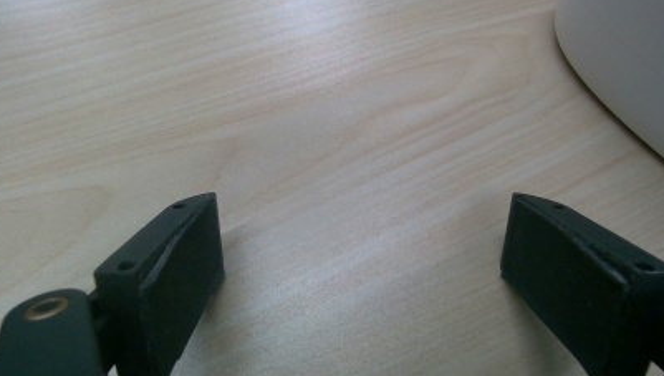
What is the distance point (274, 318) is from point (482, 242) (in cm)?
6.9

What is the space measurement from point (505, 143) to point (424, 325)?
74 millimetres

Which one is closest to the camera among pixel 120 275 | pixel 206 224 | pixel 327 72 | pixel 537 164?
pixel 120 275

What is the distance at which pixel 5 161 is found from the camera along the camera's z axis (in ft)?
0.419

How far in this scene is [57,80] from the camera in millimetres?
147

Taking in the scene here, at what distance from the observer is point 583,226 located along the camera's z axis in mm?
75

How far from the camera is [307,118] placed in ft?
0.455

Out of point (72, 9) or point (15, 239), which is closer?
point (15, 239)

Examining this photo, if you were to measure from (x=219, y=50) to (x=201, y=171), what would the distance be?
0.198ft

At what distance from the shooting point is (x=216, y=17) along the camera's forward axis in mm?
164

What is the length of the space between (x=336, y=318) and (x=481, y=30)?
0.455ft

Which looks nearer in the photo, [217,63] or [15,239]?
[15,239]

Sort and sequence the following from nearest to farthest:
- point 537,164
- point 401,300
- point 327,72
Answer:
point 401,300 < point 537,164 < point 327,72

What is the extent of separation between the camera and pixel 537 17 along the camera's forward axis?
16.5 centimetres

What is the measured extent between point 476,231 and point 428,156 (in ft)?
0.103

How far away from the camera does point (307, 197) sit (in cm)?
12.2

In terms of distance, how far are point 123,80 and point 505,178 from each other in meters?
0.155

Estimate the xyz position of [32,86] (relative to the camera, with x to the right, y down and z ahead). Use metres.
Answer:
(-0.123, -0.042, 0.145)

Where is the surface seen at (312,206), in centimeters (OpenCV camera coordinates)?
(-0.7, 0.6, 12.1)

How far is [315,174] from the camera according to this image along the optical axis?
0.127 m

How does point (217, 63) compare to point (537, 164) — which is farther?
point (217, 63)

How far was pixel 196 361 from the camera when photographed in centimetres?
9.8

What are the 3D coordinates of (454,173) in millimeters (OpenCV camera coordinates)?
(43, -5, 128)
